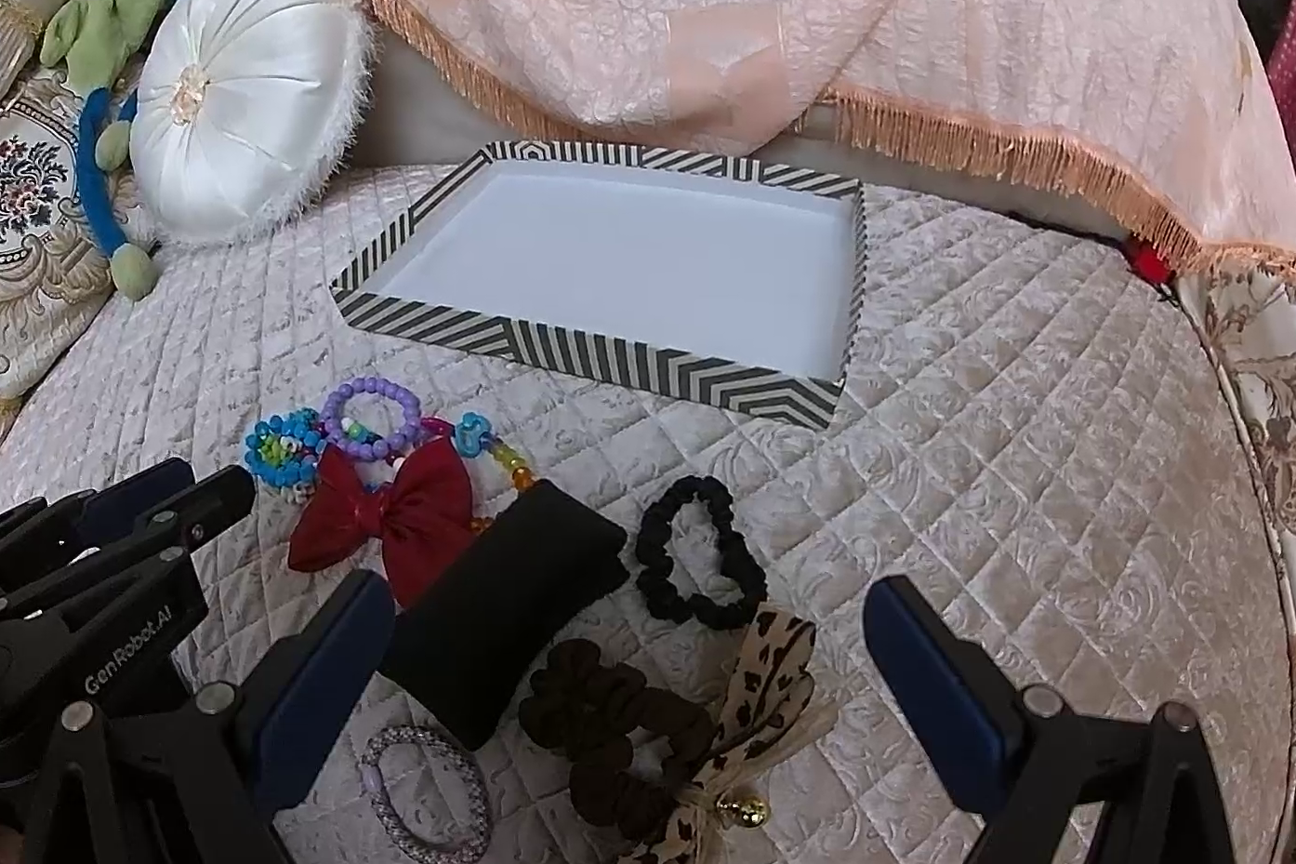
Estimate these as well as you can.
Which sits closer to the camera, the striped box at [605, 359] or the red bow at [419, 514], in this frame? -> Going with the red bow.
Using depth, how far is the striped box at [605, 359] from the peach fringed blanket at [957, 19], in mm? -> It comes to 402 mm.
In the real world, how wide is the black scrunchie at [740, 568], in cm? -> The black scrunchie at [740, 568]: about 4.9 cm.
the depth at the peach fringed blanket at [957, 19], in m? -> Roughly 0.318 m.
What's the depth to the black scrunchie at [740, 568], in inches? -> Depth: 8.9 in.
